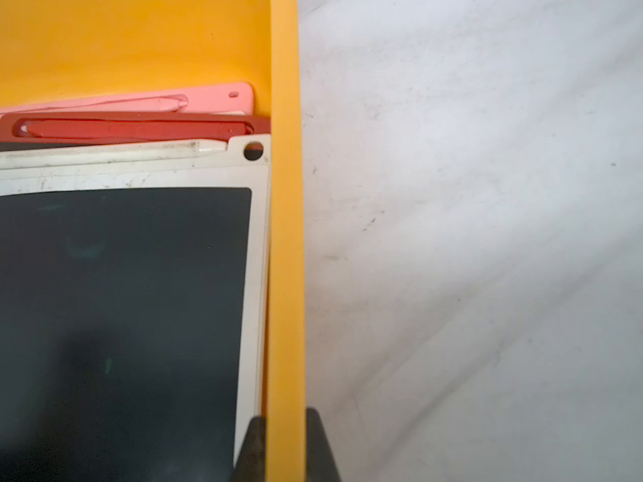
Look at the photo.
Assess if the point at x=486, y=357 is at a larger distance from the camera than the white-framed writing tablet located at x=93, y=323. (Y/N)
Y
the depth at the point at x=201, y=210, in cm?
Depth: 12.3 centimeters.
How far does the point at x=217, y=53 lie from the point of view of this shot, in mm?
Depth: 150 millimeters.
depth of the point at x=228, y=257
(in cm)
Approximately 11.8 centimeters.
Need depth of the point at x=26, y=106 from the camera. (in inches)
Close to 6.0 inches.
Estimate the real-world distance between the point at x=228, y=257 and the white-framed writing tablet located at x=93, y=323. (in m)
Somewhere around 0.054 meters.
